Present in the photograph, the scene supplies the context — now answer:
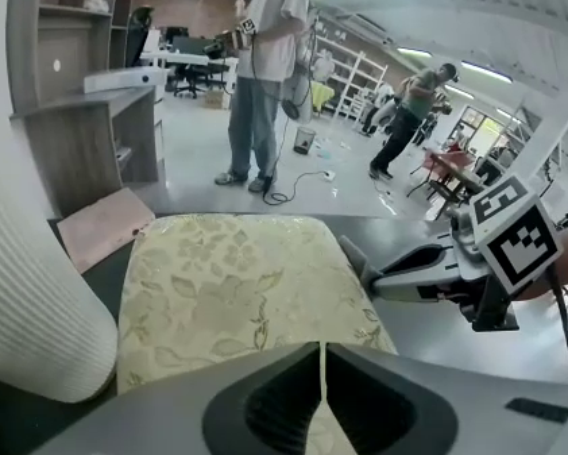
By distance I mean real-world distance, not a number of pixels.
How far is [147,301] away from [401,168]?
12.552 feet

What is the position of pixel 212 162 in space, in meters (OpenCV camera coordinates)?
(-0.645, -0.579, 1.799)

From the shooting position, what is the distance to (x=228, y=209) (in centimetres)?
137.4

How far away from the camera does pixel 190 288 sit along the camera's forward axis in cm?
16.8

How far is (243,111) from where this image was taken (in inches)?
53.17

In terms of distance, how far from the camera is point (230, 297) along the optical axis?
0.170 meters

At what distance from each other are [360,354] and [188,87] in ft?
15.385

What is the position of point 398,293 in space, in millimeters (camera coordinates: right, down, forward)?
(123, 72, 192)

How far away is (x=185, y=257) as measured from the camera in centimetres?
19.0

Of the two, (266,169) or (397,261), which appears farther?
(266,169)

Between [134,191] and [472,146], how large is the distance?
247.03 inches

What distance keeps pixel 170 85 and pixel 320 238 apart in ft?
15.117

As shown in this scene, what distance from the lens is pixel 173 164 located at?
5.445 feet

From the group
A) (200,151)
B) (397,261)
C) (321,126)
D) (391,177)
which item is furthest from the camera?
(321,126)

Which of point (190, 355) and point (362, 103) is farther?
point (362, 103)

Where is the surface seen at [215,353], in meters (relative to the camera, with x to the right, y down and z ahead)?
(-0.054, 0.091, 0.135)

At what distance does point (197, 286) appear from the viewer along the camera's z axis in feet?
0.560

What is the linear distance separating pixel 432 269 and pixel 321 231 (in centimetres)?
14.5

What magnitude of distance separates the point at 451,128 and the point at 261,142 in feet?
17.589

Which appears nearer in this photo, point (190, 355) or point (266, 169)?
point (190, 355)

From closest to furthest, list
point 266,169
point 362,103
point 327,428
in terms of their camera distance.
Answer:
point 327,428 → point 266,169 → point 362,103

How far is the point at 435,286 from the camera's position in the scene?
0.540 ft

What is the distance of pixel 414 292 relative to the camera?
177 millimetres
